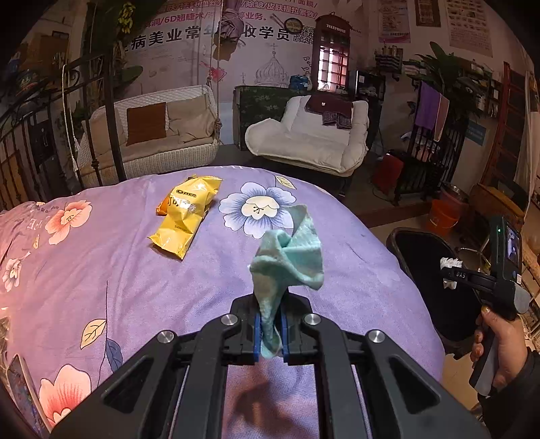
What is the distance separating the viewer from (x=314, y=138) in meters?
1.425

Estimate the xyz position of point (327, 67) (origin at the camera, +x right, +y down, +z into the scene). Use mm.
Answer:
(732, -2070, 2032)

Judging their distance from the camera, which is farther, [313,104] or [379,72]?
[379,72]

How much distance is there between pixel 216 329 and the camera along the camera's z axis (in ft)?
0.227

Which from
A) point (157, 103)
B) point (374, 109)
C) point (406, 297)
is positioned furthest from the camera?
point (374, 109)

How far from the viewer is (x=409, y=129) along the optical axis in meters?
1.887

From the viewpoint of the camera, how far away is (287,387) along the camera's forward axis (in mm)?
135

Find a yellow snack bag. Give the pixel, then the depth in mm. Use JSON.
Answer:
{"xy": [185, 210], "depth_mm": 280}

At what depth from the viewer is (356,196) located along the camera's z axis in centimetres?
144.2

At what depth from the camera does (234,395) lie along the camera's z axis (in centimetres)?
12.7

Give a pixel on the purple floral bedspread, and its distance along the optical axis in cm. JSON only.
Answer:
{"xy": [101, 270], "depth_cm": 22.3}

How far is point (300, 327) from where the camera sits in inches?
2.86

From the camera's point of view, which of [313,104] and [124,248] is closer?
[124,248]

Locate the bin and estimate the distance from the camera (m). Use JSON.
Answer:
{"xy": [405, 236], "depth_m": 0.397}

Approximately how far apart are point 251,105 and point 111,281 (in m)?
2.101

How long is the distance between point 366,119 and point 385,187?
62.2 centimetres

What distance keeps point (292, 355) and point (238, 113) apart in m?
2.272

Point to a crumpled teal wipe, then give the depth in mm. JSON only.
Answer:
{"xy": [287, 256], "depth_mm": 81}

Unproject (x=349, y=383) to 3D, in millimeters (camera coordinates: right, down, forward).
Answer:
(22, 44, 43)

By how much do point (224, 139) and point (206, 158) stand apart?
1270 mm

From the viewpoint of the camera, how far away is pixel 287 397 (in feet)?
0.417

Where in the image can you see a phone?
(24, 385)
